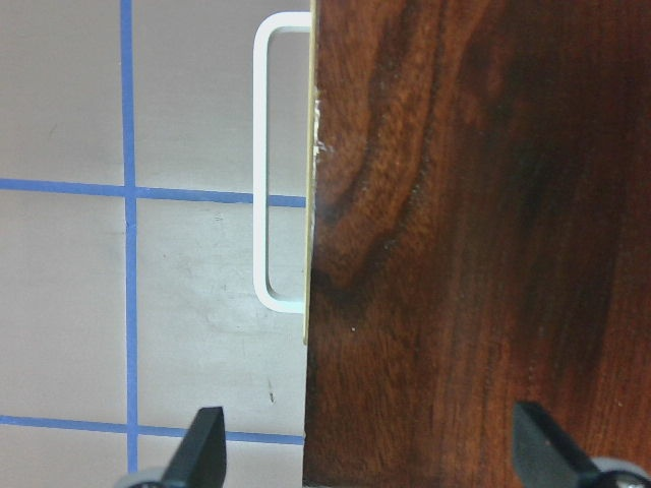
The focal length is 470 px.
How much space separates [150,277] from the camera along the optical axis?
0.446m

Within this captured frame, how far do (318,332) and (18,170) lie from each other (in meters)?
0.361

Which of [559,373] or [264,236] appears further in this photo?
[264,236]

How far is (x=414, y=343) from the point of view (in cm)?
23.2

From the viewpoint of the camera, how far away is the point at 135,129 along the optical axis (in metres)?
0.423

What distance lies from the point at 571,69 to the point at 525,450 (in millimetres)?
164

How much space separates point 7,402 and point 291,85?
0.418 m

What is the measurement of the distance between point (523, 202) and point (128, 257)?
35.8 cm

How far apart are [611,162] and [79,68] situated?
0.419 m

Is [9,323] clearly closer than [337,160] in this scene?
No

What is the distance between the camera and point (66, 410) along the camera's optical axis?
471 millimetres

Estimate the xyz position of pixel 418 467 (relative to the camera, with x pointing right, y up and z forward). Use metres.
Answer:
(0.046, -0.114, 0.243)

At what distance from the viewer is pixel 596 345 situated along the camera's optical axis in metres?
0.230

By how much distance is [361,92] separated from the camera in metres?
0.212

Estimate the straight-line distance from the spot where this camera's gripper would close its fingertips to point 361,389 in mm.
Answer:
78

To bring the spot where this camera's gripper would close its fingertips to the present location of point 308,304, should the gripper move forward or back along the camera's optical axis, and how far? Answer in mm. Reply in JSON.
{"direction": "forward", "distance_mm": 70}

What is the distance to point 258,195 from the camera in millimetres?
272

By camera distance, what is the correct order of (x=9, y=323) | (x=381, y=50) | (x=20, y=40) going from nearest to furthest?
(x=381, y=50) → (x=20, y=40) → (x=9, y=323)

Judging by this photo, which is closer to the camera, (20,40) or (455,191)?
(455,191)

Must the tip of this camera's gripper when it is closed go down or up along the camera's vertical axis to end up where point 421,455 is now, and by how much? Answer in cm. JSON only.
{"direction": "down", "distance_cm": 5.0}

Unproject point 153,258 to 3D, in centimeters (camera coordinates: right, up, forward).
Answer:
(-16.4, -1.2, 44.3)

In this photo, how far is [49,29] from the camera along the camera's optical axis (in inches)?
16.14

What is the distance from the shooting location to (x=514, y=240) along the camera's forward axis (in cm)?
22.3

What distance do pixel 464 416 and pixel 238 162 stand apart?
290mm

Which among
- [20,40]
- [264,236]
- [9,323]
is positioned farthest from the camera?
[9,323]

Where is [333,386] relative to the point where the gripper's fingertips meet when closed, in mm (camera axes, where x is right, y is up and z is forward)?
(-10, -13, 76)

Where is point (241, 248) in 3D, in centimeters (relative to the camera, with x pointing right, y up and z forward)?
(-8.1, -0.2, 44.0)
